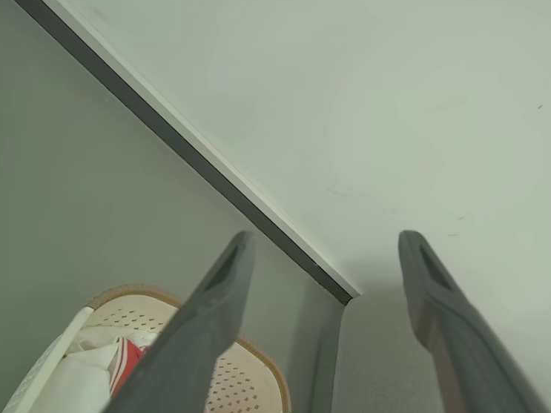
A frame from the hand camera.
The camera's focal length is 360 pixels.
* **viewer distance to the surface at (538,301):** 755 mm
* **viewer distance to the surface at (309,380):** 697 mm
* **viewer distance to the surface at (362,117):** 604 mm
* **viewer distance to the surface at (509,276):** 730 mm
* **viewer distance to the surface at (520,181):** 604 mm
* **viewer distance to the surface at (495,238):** 683 mm
